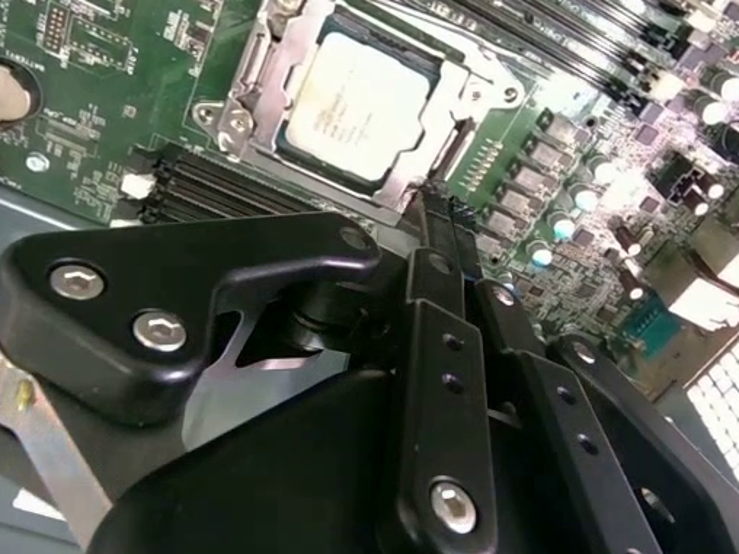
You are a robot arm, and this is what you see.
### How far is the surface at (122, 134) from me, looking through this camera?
about 21.5 cm

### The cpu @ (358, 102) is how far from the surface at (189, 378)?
about 14.5 cm

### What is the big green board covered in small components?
a computer motherboard

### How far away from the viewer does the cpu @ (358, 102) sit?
about 19.6 cm

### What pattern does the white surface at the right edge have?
grid

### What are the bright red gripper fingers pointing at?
The gripper fingers are black, not red.

